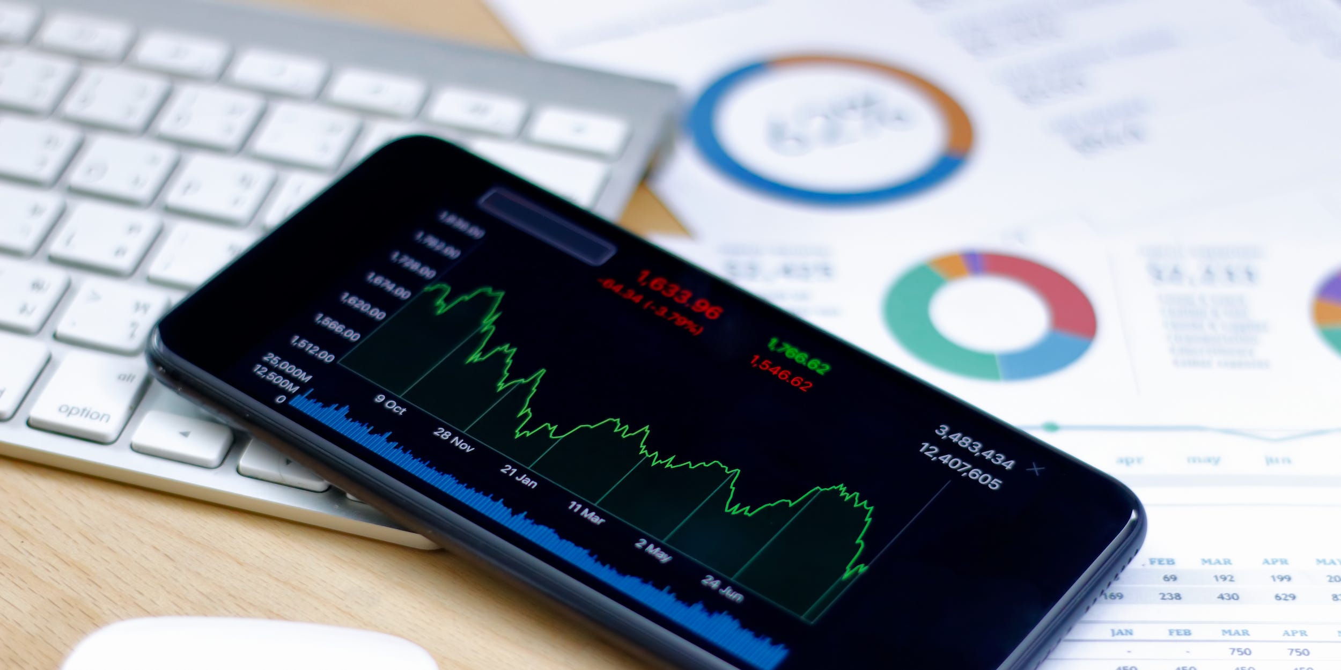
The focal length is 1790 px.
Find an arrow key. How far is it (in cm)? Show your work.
Location: (183, 439)
Opposite edges: (135, 432), (228, 445)
Size in the image = √((228 − 135)² + (445 − 432)²) = 94 px
Physical size ≈ 1.4 cm
Depth = focal length × physical size / size in the image = 1790 × 1.4 / 94 = 26.7 cm
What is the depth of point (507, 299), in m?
0.272
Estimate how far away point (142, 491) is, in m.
0.266
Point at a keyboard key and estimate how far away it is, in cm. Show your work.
Location: (549, 169)
Opposite edges: (468, 144), (604, 185)
Size in the image = √((604 − 468)² + (185 − 144)²) = 142 px
Physical size ≈ 2.4 cm
Depth = focal length × physical size / size in the image = 1790 × 2.4 / 142 = 30.3 cm
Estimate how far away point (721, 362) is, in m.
0.264
